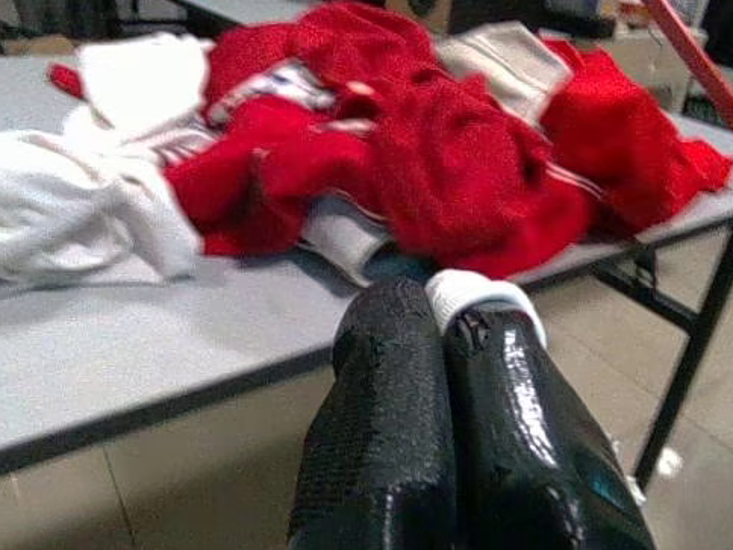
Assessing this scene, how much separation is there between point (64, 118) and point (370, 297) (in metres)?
0.59

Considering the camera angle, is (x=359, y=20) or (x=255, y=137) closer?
(x=255, y=137)

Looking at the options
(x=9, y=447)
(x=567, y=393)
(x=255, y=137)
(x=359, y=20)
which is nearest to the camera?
(x=567, y=393)

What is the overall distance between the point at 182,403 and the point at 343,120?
179 mm

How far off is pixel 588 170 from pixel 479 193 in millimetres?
141

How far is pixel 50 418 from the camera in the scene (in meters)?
0.27

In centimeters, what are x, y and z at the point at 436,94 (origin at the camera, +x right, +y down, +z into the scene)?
(4.0, -10.3, 35.2)

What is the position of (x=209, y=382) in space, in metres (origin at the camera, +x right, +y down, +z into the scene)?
(-0.073, 0.050, 0.291)

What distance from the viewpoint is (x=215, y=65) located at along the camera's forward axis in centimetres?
57.2

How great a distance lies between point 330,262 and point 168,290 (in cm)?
9.6

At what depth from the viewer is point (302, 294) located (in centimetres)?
35.3

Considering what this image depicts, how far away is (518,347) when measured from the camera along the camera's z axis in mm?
72

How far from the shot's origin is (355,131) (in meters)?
0.34

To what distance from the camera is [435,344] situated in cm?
7.6

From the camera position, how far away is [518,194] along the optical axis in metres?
0.36

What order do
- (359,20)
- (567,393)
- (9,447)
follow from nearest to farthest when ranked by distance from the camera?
(567,393) → (9,447) → (359,20)

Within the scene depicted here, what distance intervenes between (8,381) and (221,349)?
9.4 centimetres

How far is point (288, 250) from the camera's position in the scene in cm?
39.0

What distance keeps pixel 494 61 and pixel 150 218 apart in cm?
35.1

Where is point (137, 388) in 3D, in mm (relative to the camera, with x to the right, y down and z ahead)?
(-103, 51, 283)

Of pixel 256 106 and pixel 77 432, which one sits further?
pixel 256 106

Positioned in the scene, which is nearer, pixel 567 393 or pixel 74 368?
pixel 567 393

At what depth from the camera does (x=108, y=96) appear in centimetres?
56.2
